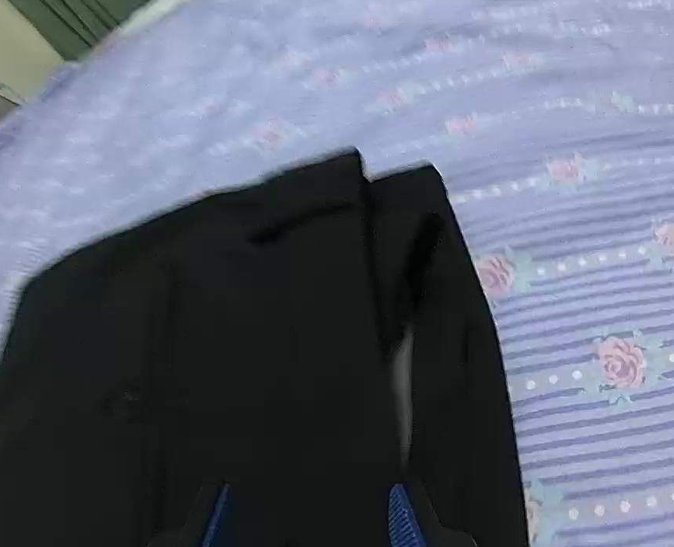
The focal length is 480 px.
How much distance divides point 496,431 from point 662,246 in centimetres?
10.8

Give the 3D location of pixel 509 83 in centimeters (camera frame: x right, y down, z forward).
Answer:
(10.3, -11.8, 26.1)

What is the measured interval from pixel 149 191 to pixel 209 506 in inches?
12.14

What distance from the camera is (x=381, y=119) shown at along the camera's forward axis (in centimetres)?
28.2

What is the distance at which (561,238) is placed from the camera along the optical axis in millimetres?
190

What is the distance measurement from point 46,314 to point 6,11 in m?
2.472

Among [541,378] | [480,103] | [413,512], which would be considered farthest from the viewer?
[480,103]

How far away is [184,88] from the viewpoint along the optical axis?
0.468 metres

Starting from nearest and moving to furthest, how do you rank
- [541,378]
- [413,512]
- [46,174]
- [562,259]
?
[413,512] → [541,378] → [562,259] → [46,174]

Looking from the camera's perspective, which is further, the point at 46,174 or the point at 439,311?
the point at 46,174

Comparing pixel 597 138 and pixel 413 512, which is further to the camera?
pixel 597 138

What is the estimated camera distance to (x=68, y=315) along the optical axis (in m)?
0.293

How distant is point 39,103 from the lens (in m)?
1.129

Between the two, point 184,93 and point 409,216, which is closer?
point 409,216

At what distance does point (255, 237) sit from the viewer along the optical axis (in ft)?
0.826

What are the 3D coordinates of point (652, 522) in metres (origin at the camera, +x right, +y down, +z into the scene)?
(0.103, 0.073, 0.113)

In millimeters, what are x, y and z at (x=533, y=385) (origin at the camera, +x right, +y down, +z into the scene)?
(71, 38, 159)

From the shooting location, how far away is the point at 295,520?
0.156m

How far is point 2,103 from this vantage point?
138.7 centimetres

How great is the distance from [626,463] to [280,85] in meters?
0.347

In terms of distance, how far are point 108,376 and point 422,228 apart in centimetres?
17.9

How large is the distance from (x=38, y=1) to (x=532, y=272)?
2.470 m

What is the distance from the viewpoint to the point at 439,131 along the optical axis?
25.7 cm
